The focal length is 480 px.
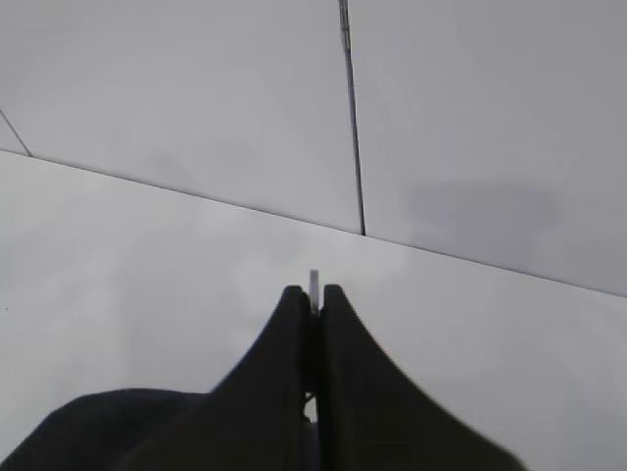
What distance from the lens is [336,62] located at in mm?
297

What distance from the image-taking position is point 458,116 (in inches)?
11.29

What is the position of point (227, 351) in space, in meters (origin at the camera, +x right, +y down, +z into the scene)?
(-0.062, 0.095, 0.340)

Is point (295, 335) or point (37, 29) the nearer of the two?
point (295, 335)

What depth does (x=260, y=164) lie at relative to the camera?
40.0 centimetres

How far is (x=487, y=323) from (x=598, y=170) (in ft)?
0.385

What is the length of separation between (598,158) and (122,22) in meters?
0.327

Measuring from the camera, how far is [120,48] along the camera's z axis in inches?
14.70

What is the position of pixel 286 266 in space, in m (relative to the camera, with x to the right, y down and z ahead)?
(-0.024, 0.039, 0.386)

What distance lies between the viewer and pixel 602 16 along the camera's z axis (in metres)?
0.219

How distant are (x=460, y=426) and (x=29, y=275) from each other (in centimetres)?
45.5

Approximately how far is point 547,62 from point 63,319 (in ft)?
1.257

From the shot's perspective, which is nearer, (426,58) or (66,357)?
(426,58)

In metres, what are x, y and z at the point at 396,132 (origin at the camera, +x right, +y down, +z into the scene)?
(0.053, -0.055, 0.315)

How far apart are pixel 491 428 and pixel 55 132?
48.8 cm

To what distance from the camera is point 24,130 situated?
0.539 m

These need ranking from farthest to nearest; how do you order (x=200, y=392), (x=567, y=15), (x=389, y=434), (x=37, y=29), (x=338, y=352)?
(x=37, y=29) → (x=200, y=392) → (x=567, y=15) → (x=338, y=352) → (x=389, y=434)

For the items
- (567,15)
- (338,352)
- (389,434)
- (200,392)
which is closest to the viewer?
(389,434)

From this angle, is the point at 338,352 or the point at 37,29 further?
the point at 37,29

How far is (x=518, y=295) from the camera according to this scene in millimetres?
333

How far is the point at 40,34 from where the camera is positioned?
1.327 feet

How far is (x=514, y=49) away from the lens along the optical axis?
0.246 metres

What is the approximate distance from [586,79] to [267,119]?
0.676 ft
